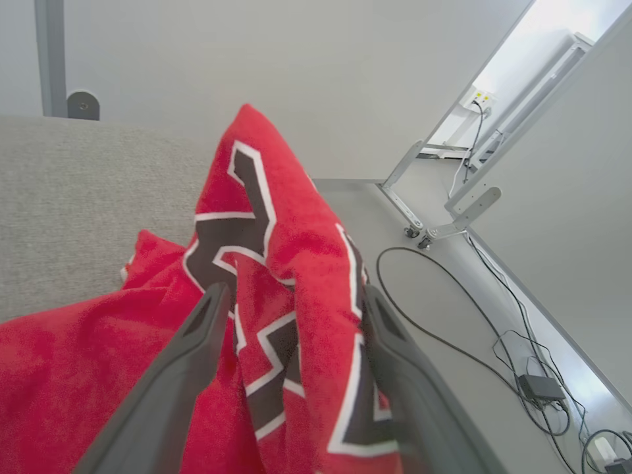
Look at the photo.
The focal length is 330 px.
I want to know how far the small box at pixel x=540, y=388 is from the camera. Reply in plain English.
=> It's about 80.4 centimeters away.
I want to know how far the surface at x=322, y=95 is from the camera. Reply in plain English.
=> It's about 62.1 centimeters away.
I want to know how far the surface at x=415, y=287 is from the camera. Reply in plain English.
=> It's about 84.6 centimeters away.
I want to know how far the surface at x=380, y=59 is from the camera. Reply in plain English.
=> It's about 63.1 centimeters away.
I want to know how far the surface at x=451, y=31 is from the camera. Reply in plain English.
=> It's about 67.6 centimeters away.
